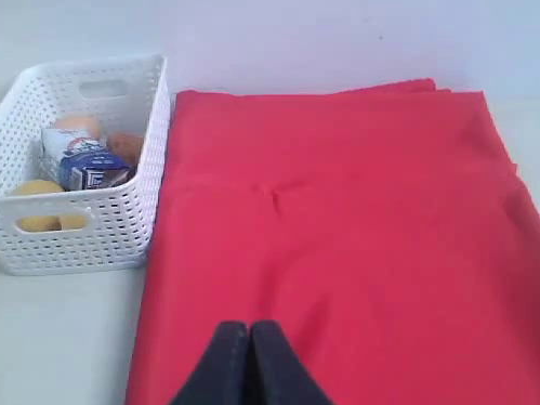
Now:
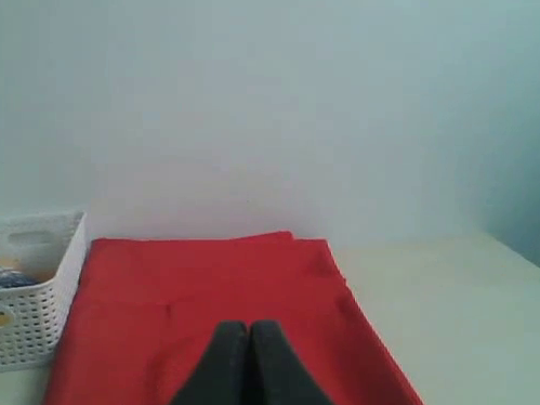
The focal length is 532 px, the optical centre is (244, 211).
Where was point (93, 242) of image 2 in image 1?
[179, 95]
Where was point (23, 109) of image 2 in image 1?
out of view
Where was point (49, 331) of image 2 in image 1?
[137, 234]
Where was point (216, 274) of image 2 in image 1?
[335, 147]
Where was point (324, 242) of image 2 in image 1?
[480, 96]
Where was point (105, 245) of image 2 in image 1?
[194, 101]
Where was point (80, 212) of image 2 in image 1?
[159, 58]
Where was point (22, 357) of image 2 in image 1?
[109, 259]
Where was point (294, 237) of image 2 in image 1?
[438, 88]
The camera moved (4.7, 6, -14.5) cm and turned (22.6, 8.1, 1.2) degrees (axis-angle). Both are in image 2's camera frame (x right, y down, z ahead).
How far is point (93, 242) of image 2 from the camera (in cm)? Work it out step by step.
Match in image 1: (179, 95)
Lens distortion: small
Corrected for the turn = (179, 95) rotated by (-22.6, -8.1, -1.2) degrees = (100, 310)
Parallax in y = 310 - 242 = 68 px
Pixels from centre = 310 - 211 = 99 px
Depth = (focal length · move down - pixels from centre · move ahead) / parallax = (532 · 6 - 99 · (-14.5)) / 68 = (3192 - (-1435.5)) / 68 = 4627.5 / 68 = 68.1 cm
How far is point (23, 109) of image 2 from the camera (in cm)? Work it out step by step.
Match in image 1: out of view, so can't triangulate
Estimated depth ≈ 61.8 cm
